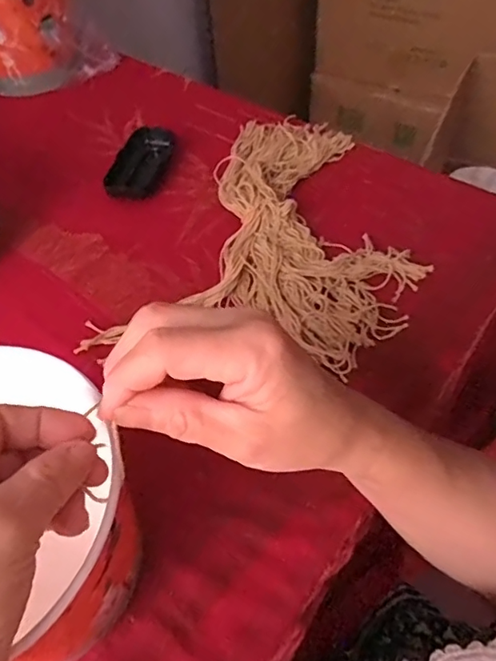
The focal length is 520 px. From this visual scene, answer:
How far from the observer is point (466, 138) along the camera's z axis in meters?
1.112

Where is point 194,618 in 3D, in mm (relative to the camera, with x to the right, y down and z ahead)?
(-34, 181, 330)

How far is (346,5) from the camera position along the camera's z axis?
47.74 inches

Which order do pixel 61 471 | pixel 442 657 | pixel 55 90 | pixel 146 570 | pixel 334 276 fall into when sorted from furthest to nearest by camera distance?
1. pixel 55 90
2. pixel 334 276
3. pixel 146 570
4. pixel 442 657
5. pixel 61 471

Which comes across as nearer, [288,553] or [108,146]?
[288,553]

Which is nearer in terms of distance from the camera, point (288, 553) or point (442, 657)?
point (442, 657)

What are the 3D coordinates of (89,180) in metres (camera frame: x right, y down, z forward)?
(-0.183, -0.173, 0.605)

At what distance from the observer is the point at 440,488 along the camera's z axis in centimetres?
29.0

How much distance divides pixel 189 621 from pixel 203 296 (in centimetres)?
26.3

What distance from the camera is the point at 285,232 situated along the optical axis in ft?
1.664

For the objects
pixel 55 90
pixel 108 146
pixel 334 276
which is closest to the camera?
pixel 334 276

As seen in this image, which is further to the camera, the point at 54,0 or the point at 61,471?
the point at 54,0

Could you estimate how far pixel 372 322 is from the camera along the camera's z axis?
457mm

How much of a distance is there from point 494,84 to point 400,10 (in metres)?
0.333

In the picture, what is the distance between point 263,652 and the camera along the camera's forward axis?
32.0 centimetres

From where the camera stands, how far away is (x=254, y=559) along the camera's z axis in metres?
0.348

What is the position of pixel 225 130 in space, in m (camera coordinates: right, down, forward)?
(-0.029, -0.251, 0.657)

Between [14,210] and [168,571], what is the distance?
42.9cm

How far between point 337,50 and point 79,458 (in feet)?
4.357

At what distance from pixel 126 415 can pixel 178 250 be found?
32.4 centimetres

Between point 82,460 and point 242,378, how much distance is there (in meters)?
0.080

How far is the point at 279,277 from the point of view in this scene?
47.5 cm

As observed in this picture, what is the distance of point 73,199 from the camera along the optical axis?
581 mm
